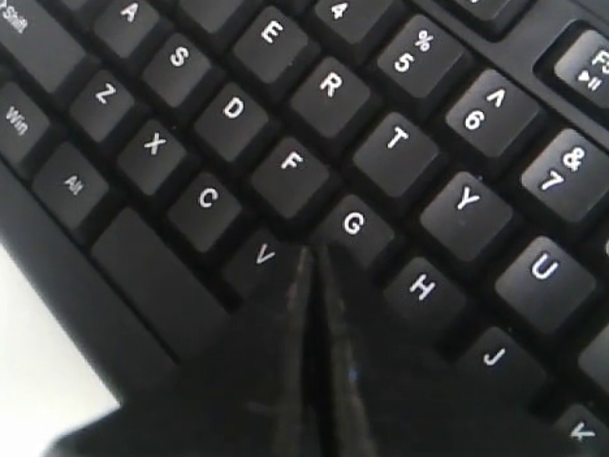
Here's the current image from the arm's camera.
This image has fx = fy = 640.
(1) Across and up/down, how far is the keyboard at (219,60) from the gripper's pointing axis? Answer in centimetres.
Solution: It's 2.2cm to the left and 3.9cm up.
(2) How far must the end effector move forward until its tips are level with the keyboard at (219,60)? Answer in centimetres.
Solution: 5.0cm along the approach axis.
